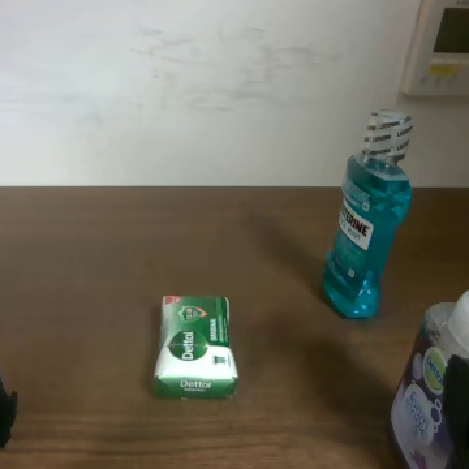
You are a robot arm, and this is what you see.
When the wall thermostat at pixel 464,26 and the teal mouthwash bottle at pixel 377,186 are compared by distance to the camera, the closer is the teal mouthwash bottle.
To grasp the green soap packet at pixel 194,375, the gripper must open about 49 millimetres.
